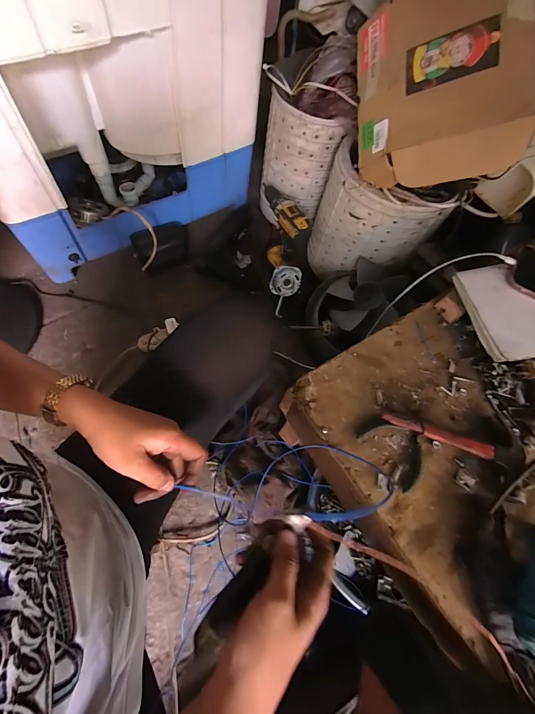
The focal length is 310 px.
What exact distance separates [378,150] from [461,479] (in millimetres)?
552

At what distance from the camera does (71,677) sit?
0.228 metres

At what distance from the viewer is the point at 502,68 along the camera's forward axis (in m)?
0.473

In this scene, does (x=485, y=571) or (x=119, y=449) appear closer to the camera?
(x=119, y=449)

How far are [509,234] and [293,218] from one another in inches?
20.98

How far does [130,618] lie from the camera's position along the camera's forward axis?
0.336 metres

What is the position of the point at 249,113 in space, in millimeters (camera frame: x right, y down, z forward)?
(-56, -661, 781)

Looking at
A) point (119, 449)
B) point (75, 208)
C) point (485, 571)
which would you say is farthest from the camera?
point (75, 208)

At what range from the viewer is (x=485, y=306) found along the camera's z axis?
507mm

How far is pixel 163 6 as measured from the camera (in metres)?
0.485

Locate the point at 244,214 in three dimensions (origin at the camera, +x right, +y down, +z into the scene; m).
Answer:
(-0.086, -0.488, 1.002)

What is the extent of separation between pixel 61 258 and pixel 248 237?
55.2 cm

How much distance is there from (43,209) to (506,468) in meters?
0.974

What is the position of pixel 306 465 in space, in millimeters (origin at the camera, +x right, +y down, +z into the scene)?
(71, 218, 688)

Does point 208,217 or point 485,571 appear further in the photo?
point 208,217

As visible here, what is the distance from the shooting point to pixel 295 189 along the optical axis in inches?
33.69

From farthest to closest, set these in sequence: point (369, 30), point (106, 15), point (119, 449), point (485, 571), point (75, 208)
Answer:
point (75, 208)
point (369, 30)
point (106, 15)
point (485, 571)
point (119, 449)

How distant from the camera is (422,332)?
53.9cm

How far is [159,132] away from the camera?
0.688 m

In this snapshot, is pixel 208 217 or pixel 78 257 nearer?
pixel 78 257

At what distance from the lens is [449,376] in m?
0.512

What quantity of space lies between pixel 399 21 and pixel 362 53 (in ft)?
0.244

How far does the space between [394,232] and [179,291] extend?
1.894 feet
